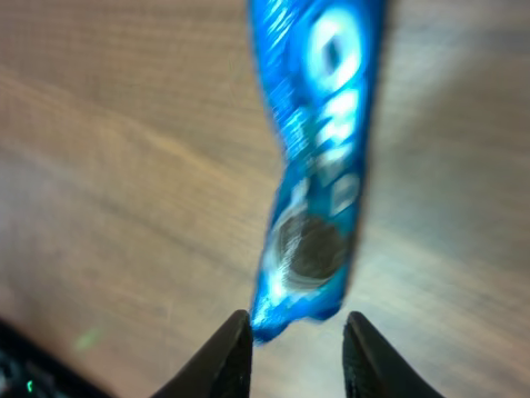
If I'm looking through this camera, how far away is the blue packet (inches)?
~5.4 inches
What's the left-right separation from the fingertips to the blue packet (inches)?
right: 0.3 inches
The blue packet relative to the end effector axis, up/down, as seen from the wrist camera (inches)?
up: 2.8 inches
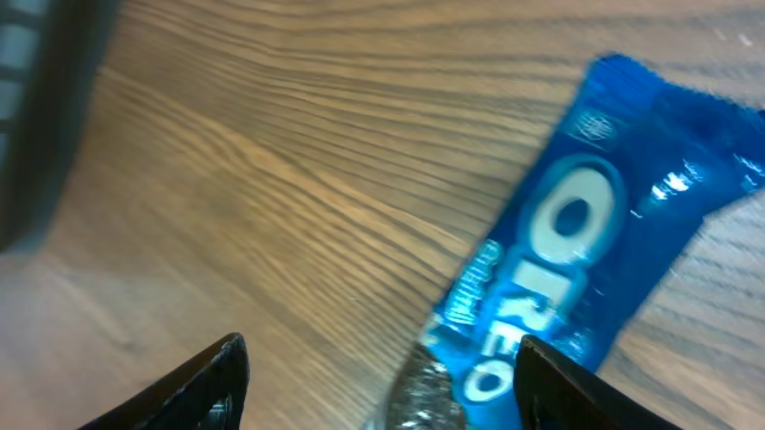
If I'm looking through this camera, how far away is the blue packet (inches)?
~5.0 inches
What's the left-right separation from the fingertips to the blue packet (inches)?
right: 3.5 inches
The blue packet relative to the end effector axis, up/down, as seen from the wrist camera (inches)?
up: 1.4 inches
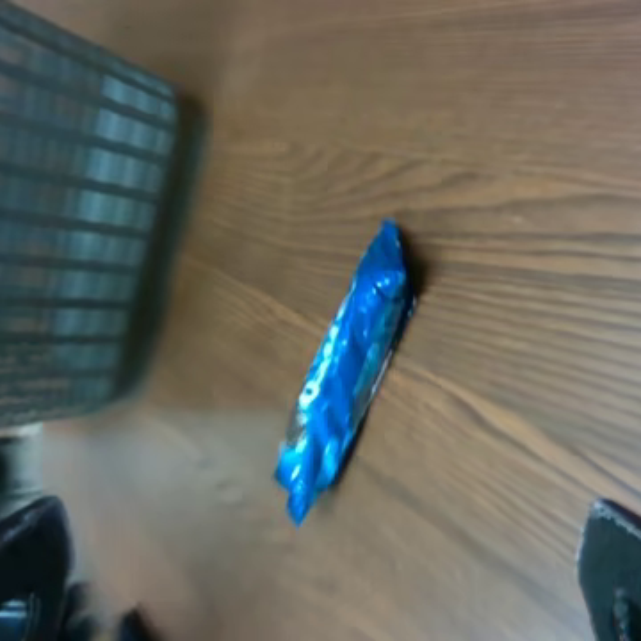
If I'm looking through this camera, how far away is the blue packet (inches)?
~13.5 inches
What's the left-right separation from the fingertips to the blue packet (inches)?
right: 0.7 inches
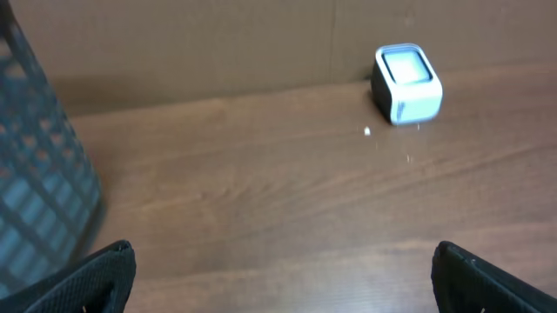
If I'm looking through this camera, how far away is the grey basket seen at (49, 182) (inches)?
~10.9 inches
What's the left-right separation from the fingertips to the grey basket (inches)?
left: 9.0 inches
